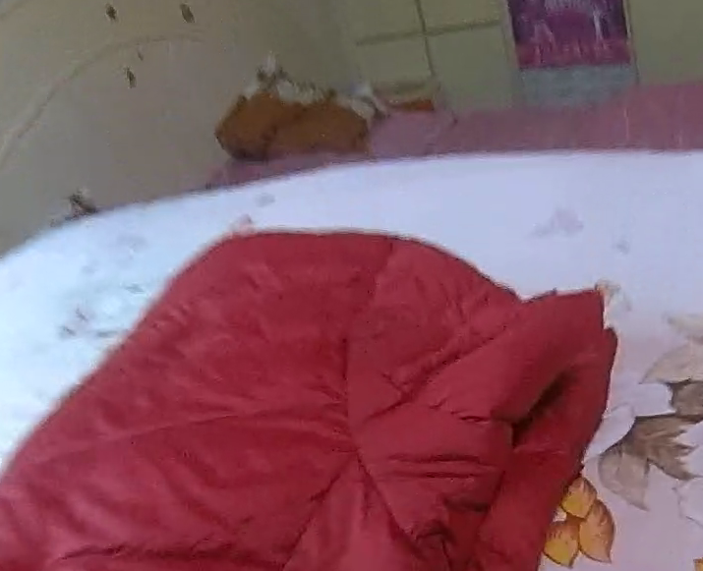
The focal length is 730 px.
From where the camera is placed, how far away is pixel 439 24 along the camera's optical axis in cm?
235.7

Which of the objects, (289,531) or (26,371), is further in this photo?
(26,371)

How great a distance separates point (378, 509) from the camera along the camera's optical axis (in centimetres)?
20.8

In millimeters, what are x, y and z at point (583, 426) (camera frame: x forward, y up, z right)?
(272, -53, 90)

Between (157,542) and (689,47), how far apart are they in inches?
92.45

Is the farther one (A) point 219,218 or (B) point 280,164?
(B) point 280,164

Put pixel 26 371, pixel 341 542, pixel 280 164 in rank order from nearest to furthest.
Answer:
pixel 341 542
pixel 26 371
pixel 280 164

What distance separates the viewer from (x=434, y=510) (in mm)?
206

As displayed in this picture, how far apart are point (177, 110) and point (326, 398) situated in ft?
4.970

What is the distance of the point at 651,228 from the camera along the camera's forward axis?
0.450 metres

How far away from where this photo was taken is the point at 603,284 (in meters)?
0.400

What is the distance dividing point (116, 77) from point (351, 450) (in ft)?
4.744

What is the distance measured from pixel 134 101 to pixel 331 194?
1050 mm

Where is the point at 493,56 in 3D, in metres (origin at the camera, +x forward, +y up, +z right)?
(2.344, 0.782, 0.448)

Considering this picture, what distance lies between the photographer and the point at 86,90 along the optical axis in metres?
1.407

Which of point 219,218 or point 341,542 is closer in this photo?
point 341,542

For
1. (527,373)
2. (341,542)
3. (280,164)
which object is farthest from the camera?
(280,164)

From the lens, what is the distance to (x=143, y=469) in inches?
9.45

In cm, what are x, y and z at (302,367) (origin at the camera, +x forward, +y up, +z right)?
(27.5, -3.0, -1.8)

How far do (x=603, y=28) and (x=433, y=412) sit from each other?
7.407 feet

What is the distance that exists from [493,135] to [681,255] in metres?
1.401

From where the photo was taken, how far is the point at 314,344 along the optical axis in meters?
0.290

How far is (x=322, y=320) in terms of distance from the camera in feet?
1.006
